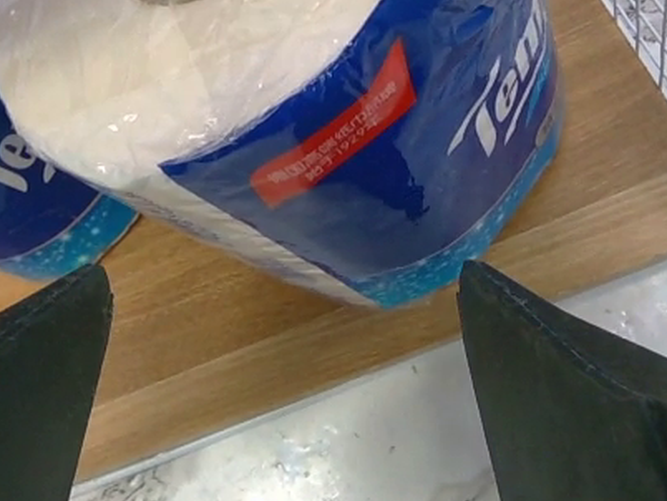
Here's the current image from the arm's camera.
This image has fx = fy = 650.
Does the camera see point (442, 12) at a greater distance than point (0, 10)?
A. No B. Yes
A. No
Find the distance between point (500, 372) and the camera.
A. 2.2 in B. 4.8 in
B. 4.8 in
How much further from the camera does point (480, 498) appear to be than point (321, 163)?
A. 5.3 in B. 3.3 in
B. 3.3 in
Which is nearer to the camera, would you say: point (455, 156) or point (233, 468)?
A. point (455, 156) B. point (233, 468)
A. point (455, 156)
